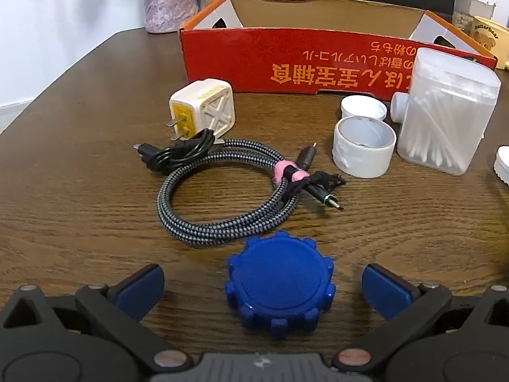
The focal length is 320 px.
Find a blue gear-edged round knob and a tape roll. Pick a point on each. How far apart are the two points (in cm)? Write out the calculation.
Blue gear-edged round knob: pixel (280, 287), depth ~ 13.8 cm
Tape roll: pixel (366, 160), depth ~ 20.5 cm
Offset across the image ~ 8.9 cm
Depth offset = 20.5 - 13.8 = 6.7 cm
Total distance = sqrt(offset across the image**2 + depth offset**2) = sqrt(8.9**2 + 6.7**2) = 11.1 cm
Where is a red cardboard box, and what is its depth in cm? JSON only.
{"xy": [308, 46], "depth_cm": 26.6}
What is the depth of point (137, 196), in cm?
20.7
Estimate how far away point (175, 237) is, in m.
0.170
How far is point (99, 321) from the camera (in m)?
0.070
